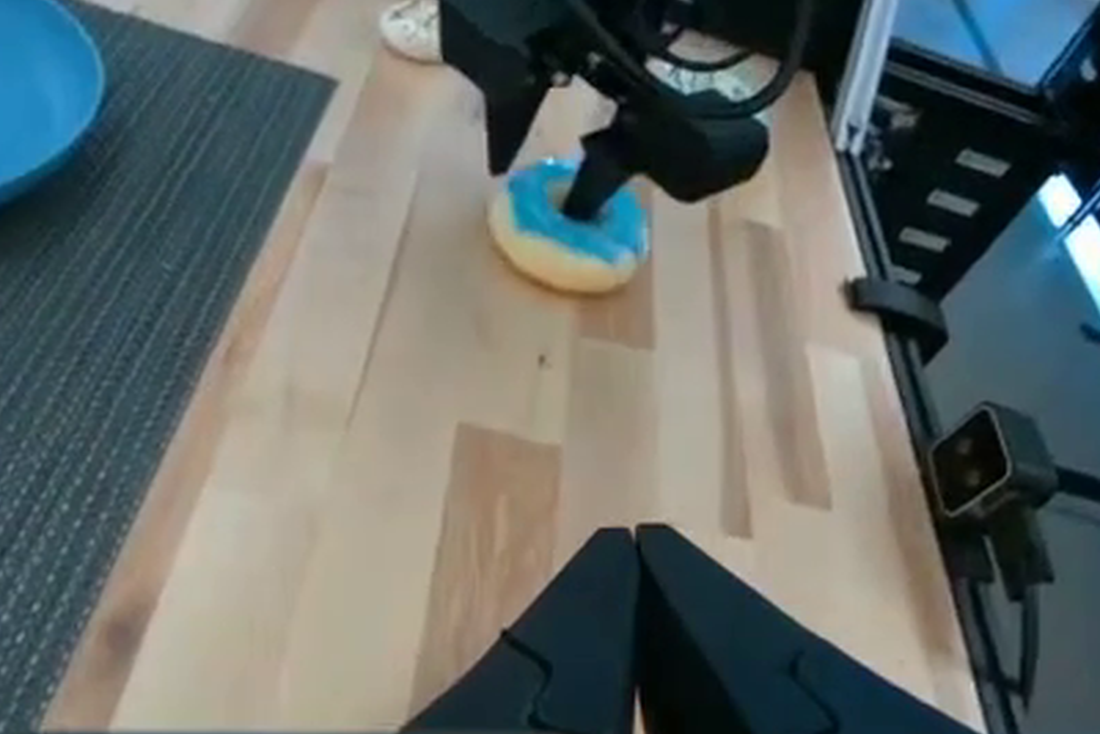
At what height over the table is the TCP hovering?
20.2 cm
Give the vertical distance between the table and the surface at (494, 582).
0.0 cm
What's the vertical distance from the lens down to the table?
29.1 cm
